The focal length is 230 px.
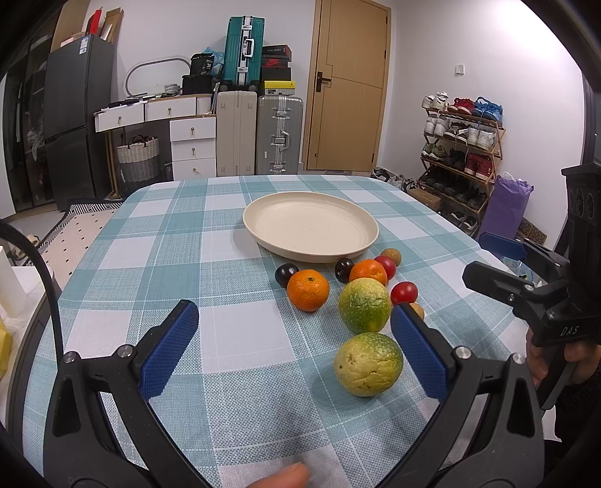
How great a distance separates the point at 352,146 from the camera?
2.768 m

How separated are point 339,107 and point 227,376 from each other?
113.24 inches

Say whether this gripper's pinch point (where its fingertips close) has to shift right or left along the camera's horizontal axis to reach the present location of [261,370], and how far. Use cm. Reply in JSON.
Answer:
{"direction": "left", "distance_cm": 3.1}

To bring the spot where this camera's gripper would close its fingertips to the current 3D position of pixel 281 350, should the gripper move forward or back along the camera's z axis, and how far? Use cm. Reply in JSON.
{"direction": "forward", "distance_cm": 8.6}

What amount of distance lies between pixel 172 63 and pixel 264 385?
2.625 metres

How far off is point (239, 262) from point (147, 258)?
155 mm

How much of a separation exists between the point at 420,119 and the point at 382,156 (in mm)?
855

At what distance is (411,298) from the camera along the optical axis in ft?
0.818

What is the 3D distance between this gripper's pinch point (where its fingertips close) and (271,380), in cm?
11.7

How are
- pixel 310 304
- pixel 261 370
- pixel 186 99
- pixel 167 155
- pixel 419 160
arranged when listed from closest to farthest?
pixel 261 370 → pixel 310 304 → pixel 186 99 → pixel 167 155 → pixel 419 160

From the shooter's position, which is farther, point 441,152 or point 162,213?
point 441,152

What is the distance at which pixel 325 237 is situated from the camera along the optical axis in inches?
16.15

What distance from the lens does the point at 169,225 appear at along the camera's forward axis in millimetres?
409

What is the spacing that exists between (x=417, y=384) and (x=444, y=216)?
2139mm

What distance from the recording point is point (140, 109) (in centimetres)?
142.0

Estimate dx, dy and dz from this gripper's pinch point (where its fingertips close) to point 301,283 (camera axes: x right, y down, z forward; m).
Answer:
(0.008, 0.020, 0.125)

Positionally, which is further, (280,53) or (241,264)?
(280,53)

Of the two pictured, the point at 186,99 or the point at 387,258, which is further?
the point at 186,99

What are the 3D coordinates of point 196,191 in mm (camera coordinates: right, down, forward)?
(-257, -115, 563)

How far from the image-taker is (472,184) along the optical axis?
5.549 feet

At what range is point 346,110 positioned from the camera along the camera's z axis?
2.487 m

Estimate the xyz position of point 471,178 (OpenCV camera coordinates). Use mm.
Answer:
(1512, -488, 1494)

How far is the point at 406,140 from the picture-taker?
96.66 inches

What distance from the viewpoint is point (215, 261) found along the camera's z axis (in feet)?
1.090

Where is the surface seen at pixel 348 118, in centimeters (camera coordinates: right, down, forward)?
(66.7, -144.9, 254.7)

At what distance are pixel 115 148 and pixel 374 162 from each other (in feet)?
10.404

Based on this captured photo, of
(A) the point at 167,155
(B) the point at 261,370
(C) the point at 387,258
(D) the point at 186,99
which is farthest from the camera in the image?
(A) the point at 167,155
